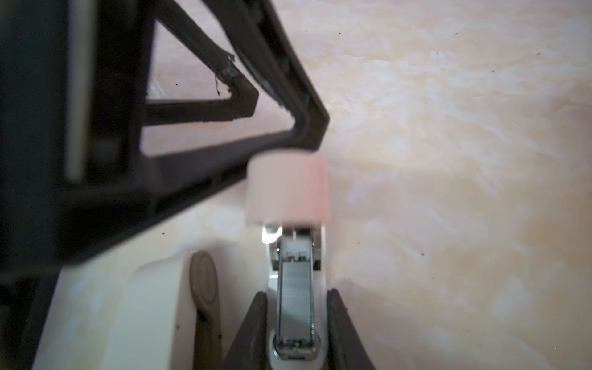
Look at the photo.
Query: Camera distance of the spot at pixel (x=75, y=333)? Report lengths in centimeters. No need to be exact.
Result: roughly 10 cm
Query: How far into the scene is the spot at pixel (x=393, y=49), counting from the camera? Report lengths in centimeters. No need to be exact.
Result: roughly 21 cm
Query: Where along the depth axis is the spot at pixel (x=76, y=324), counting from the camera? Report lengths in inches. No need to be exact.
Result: roughly 4 in
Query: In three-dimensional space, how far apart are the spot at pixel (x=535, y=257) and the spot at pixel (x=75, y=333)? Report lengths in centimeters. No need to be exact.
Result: roughly 23 cm
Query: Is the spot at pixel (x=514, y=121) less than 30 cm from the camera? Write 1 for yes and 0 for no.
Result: 1
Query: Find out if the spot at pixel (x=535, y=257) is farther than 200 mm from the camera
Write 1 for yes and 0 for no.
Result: 0
